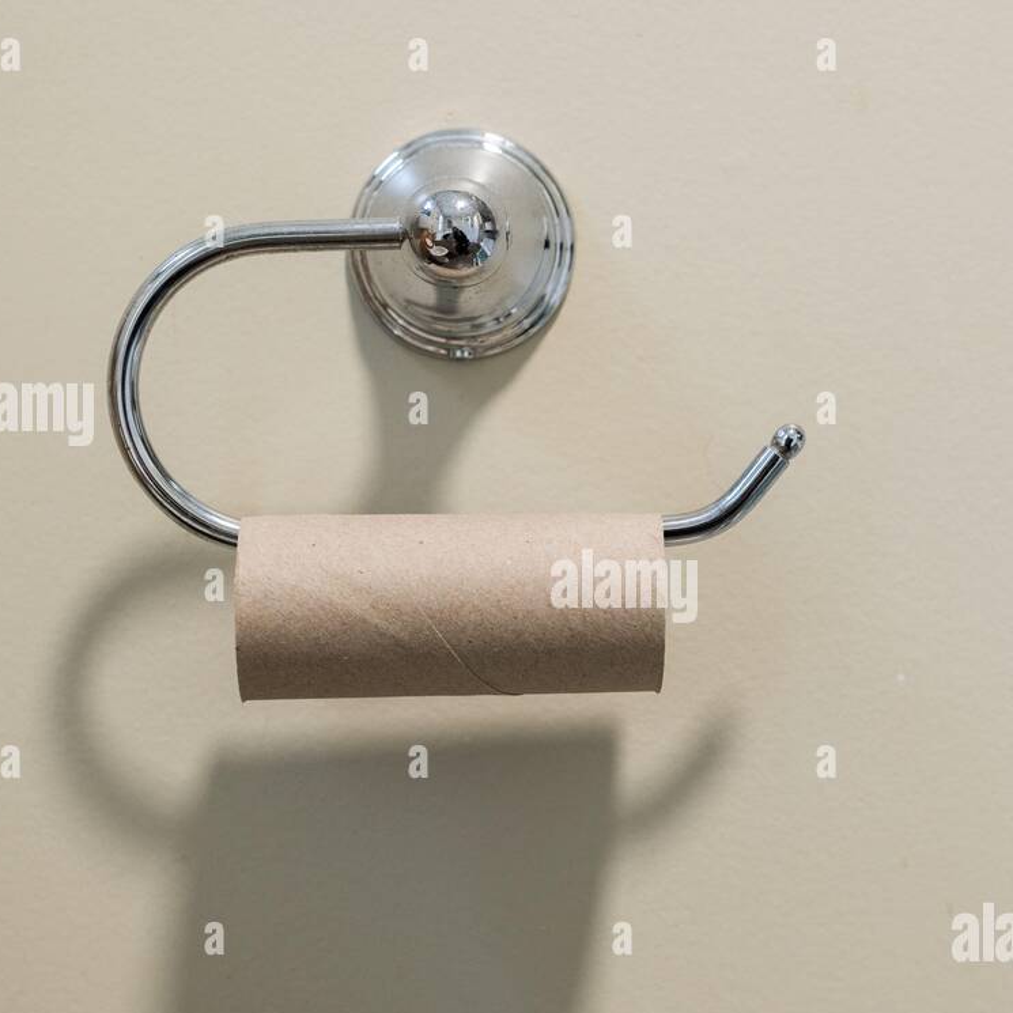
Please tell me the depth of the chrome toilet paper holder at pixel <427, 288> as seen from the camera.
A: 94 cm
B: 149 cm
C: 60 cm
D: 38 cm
D
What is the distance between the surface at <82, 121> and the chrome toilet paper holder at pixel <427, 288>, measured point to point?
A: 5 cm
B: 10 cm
B
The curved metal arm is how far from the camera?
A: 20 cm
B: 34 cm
B
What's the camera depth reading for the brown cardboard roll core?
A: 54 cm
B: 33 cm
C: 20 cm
B
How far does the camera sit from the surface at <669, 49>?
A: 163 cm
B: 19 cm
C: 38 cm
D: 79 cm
C
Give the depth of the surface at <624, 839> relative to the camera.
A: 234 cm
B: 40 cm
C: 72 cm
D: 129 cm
B
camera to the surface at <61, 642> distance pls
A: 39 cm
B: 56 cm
A
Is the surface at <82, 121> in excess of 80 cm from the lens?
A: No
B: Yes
A
